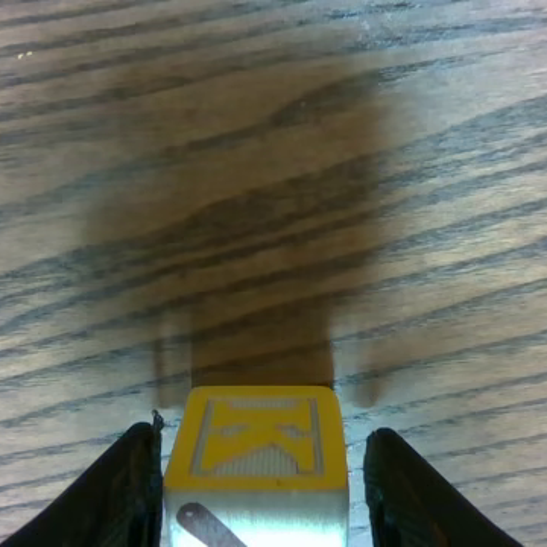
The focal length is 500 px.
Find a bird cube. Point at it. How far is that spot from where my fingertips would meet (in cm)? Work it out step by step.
Where the fingertips would meet: at (275, 452), depth: about 9.5 cm
Bird cube: at (256, 480), depth: about 7.8 cm
Ahead = object depth - fingertip depth = 7.8 - 9.5 = -1.7 cm
Right of the fingertips: about -0.3 cm
Down from the fingertips: about -0.2 cm
Distance = sqrt(ahead^2 + right^2 + down^2) = sqrt((-1.7)^2 + (-0.3)^2 + (-0.2)^2) = 1.7 cm
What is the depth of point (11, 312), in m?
0.099
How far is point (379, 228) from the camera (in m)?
0.093
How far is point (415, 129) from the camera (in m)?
0.087
